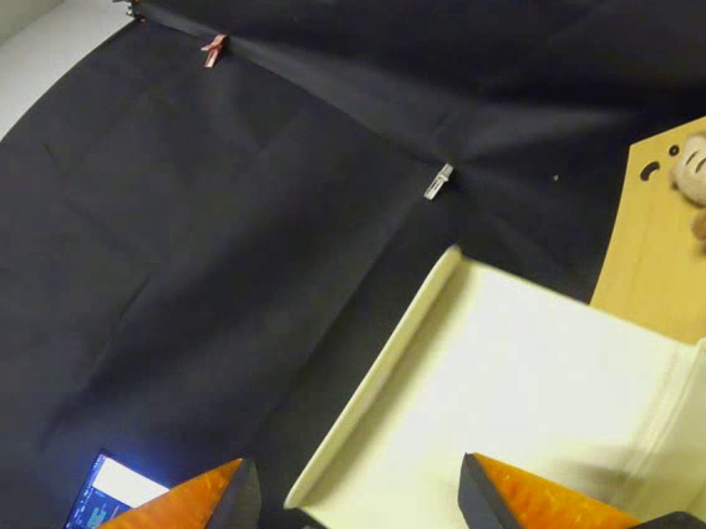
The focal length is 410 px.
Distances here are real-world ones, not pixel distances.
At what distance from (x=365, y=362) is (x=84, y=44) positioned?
164.4 centimetres

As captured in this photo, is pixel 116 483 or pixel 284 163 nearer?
pixel 116 483

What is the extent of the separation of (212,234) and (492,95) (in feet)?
2.492

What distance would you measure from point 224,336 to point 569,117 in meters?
0.975

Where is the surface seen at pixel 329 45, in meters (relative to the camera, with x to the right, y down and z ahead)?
(-0.061, -0.637, 0.891)

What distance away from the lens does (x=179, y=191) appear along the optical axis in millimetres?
955

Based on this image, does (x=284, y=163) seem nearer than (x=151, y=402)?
No

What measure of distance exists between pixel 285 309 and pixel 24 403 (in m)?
0.824

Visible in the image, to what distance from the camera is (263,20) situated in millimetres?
863

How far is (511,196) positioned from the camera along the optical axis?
99.2 cm

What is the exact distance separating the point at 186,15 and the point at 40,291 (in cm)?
99.1

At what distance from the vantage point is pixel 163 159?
0.964m

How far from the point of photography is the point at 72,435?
0.791 meters

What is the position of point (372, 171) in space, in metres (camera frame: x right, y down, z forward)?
(0.050, -0.275, 1.021)

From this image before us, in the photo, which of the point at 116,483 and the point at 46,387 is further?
the point at 46,387

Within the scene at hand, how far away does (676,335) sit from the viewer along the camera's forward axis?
0.364 metres

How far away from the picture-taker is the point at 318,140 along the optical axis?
40.12 inches

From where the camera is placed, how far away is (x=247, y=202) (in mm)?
966

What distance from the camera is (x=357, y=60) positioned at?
91.5 centimetres

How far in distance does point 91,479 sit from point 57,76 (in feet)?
4.789

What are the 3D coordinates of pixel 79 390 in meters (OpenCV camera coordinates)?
(-0.702, 0.347, 0.822)
